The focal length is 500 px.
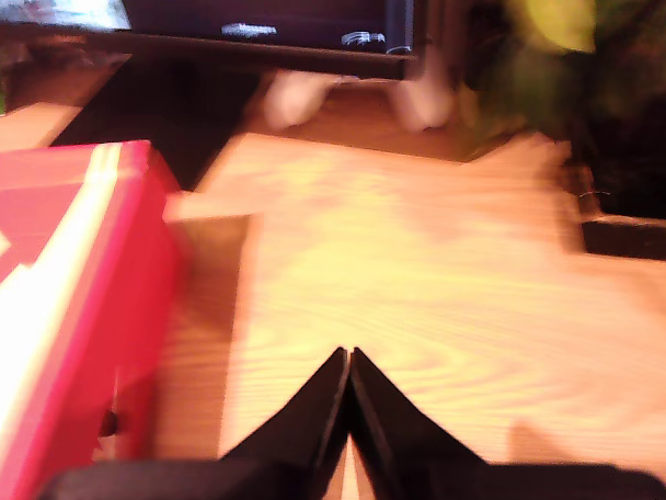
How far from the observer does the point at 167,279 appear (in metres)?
0.35

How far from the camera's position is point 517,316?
0.34 metres

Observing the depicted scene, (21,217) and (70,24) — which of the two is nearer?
(21,217)

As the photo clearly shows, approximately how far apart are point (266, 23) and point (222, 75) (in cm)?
25.1

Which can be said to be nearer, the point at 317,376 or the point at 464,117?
the point at 317,376

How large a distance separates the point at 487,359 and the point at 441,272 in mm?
74

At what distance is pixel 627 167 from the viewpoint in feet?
1.21

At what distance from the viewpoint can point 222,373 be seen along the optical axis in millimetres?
336

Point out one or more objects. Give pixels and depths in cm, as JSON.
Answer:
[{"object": "shoebox", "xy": [59, 277], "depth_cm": 26.2}]

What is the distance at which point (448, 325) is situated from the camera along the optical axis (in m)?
0.34

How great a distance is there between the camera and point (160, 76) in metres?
0.58

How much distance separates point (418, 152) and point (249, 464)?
420 millimetres

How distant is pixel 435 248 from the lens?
1.252ft

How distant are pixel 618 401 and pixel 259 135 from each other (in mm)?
375

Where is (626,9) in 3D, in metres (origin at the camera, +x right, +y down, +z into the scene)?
(0.147, -0.121, 0.250)

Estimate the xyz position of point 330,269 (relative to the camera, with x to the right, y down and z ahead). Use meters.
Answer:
(-0.002, 0.015, 0.382)

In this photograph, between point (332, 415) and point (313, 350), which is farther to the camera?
point (313, 350)

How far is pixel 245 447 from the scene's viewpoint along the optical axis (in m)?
0.08
